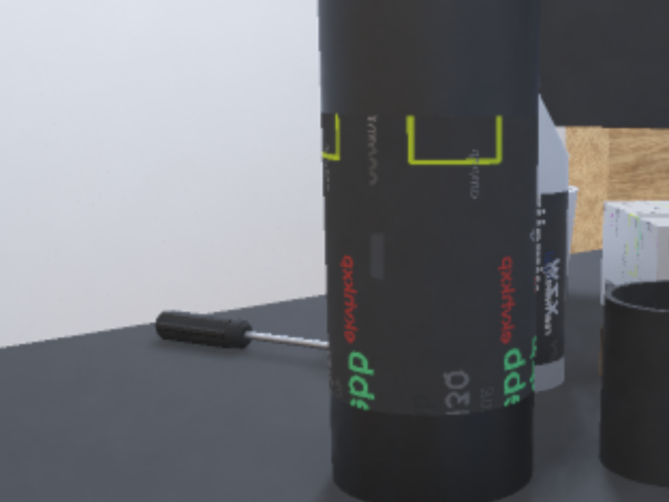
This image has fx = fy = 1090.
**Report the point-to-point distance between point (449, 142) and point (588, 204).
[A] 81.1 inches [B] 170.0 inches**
[A] 81.1 inches

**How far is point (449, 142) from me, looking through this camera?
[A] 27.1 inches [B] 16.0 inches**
[B] 16.0 inches

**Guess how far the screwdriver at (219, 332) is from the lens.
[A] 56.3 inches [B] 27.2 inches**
[B] 27.2 inches

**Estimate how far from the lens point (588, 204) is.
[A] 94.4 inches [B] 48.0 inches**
[A] 94.4 inches

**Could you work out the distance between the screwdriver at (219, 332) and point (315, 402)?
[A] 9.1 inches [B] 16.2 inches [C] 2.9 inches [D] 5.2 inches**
[D] 5.2 inches

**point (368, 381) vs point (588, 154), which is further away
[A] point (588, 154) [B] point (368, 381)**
[A] point (588, 154)

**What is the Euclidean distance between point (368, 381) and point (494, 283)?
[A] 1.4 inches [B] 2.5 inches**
[B] 2.5 inches

